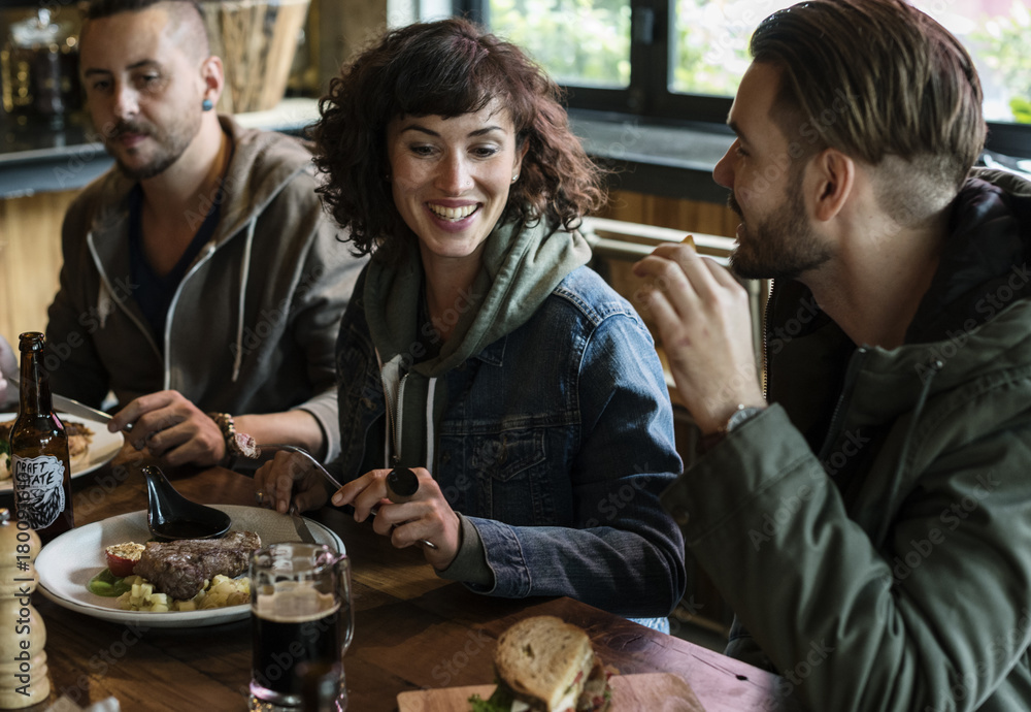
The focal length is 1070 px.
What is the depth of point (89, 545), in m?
1.27
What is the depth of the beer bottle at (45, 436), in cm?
133.0
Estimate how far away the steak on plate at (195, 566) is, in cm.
120.0
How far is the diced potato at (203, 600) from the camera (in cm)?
115.6
